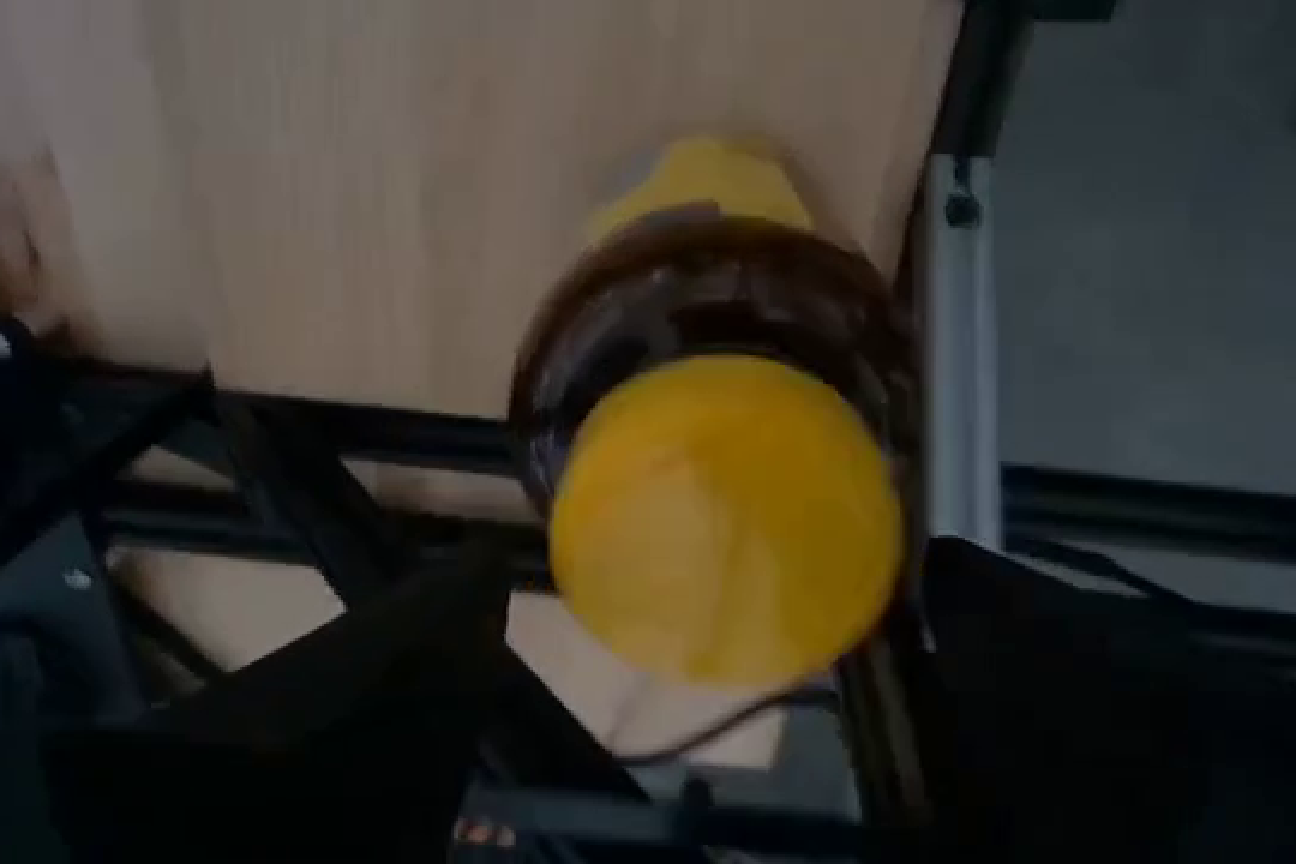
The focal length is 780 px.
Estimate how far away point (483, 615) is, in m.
0.092
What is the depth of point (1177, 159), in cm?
29.7
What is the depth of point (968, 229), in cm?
22.6
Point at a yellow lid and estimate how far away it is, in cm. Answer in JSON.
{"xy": [728, 505], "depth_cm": 9.6}
